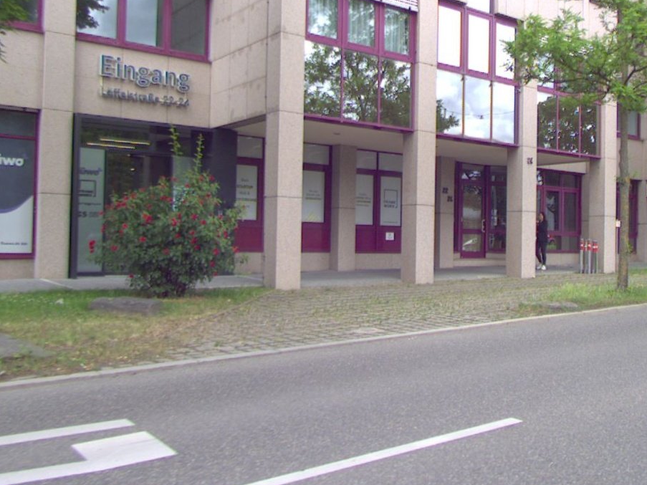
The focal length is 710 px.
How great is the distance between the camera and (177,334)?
8.83 metres

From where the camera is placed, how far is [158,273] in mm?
11939

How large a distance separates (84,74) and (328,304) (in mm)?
7661

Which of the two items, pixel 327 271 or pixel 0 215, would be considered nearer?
pixel 0 215

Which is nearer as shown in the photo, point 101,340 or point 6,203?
point 101,340

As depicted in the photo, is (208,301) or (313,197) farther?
(313,197)

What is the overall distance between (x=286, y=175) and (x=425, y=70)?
456cm

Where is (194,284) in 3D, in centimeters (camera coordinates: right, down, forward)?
(-249, 78, 1412)

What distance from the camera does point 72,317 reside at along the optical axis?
9.53 m

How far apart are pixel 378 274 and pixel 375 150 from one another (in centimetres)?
417

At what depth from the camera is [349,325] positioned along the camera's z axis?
993 cm

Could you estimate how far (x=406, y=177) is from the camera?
55.3 feet

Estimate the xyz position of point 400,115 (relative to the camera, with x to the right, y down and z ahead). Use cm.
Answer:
(178, -282, 1634)

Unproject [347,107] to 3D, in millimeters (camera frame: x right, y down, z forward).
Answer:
(544, -2851, 15543)

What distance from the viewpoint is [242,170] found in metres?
18.0

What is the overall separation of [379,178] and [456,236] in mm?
3760

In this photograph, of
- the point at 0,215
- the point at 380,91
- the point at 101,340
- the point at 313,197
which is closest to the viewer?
the point at 101,340

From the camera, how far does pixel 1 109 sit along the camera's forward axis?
14.9 metres

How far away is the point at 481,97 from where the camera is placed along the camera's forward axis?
58.5 ft

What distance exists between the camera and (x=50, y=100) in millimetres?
15062

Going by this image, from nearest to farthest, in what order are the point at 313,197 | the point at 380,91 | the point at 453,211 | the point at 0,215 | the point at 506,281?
the point at 0,215 → the point at 380,91 → the point at 506,281 → the point at 313,197 → the point at 453,211

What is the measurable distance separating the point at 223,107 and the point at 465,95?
5936 millimetres

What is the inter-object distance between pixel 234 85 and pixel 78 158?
12.2ft
